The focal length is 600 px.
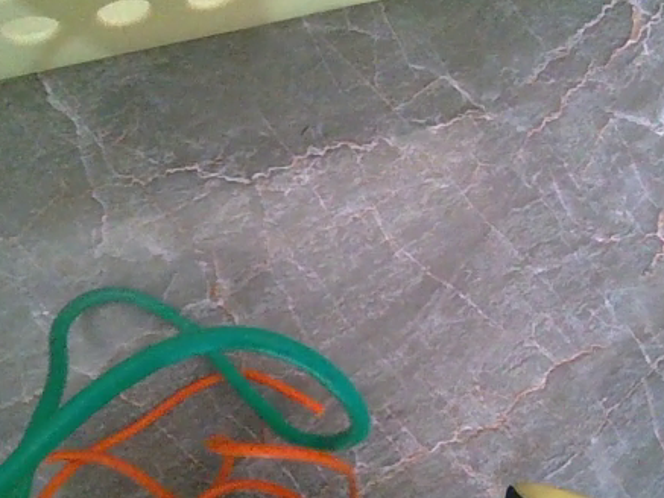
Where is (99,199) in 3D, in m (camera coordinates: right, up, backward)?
(-0.046, 0.010, -0.120)

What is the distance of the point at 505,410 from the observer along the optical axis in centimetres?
13.5

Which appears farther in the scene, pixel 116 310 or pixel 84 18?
pixel 116 310

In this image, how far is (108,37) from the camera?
0.355 ft

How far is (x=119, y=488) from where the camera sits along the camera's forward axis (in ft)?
0.38

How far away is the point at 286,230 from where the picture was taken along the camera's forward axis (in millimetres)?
128

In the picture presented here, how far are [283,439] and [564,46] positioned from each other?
0.369 feet

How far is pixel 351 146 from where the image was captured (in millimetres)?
132

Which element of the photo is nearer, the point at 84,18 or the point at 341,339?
the point at 84,18

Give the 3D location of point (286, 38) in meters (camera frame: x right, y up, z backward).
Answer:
(-0.010, 0.045, -0.131)

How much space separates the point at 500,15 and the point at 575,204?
4.7cm

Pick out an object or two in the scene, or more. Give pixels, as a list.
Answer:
- green cable [210,339]

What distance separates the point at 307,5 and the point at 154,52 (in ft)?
0.11

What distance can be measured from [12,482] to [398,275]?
0.09 m

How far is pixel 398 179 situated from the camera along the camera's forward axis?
13.4cm

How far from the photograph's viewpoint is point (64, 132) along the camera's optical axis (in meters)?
0.12

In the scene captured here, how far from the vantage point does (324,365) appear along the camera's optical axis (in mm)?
127
